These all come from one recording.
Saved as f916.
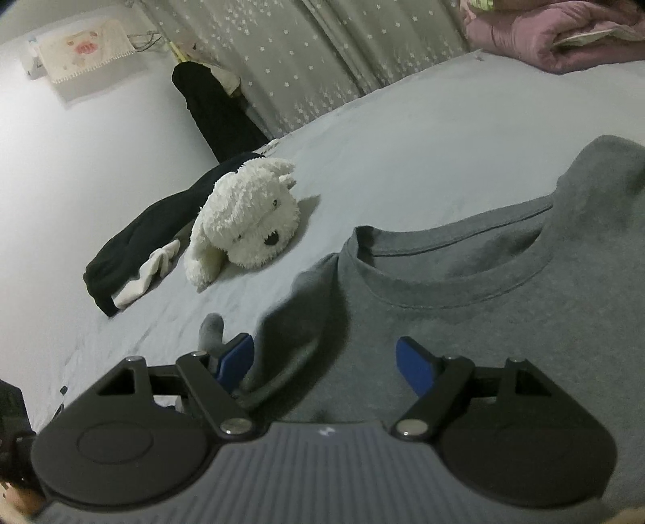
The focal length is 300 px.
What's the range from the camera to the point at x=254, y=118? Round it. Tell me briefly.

Roughly 210 centimeters.

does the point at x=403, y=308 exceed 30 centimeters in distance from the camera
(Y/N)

N.

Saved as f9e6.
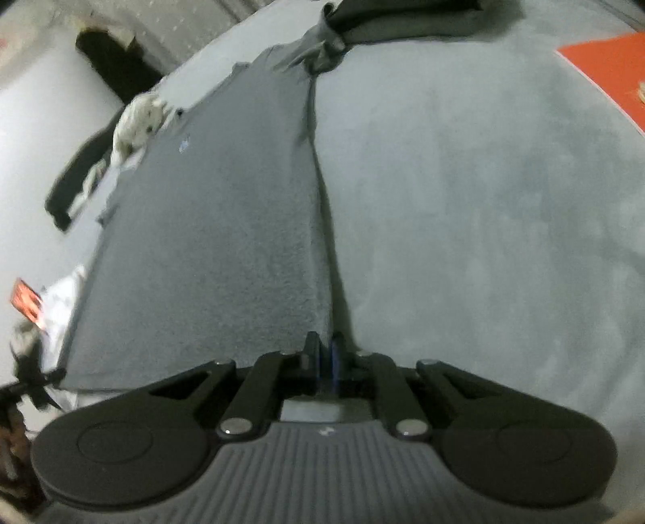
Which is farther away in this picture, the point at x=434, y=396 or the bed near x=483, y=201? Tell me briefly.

The farther one is the bed near x=483, y=201.

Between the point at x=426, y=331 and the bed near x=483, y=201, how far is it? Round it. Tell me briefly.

Somewhere around 8 centimeters.

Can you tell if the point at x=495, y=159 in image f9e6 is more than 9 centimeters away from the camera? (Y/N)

Y.

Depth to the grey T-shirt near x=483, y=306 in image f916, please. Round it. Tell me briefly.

The depth is 15 centimeters.

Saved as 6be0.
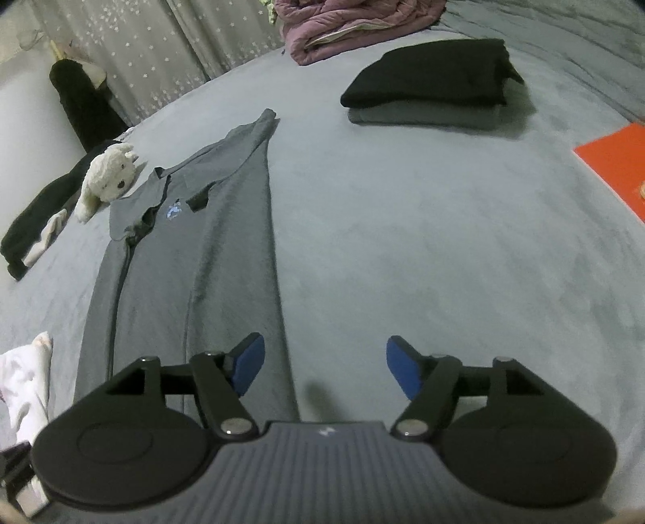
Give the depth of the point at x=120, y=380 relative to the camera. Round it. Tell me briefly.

Looks like 7 centimeters.

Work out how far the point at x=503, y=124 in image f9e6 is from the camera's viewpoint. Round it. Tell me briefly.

I'd say 17 centimeters.

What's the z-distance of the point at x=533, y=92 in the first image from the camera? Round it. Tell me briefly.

Looks like 32 centimeters.

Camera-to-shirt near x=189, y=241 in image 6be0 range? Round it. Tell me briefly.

The depth is 33 centimeters.

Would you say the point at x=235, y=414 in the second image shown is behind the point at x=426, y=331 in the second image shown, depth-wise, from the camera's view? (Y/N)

N.

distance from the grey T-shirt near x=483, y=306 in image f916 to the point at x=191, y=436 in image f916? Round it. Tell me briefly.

I'd say 16 centimeters.

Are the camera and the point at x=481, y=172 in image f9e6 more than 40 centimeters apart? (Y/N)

N.

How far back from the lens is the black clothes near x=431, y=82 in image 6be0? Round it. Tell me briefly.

Its depth is about 27 centimeters.

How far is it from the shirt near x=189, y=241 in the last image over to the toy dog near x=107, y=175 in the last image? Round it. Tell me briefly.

Best guess: 45 centimeters.

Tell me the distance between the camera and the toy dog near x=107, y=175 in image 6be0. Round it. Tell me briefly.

54 centimeters from the camera.

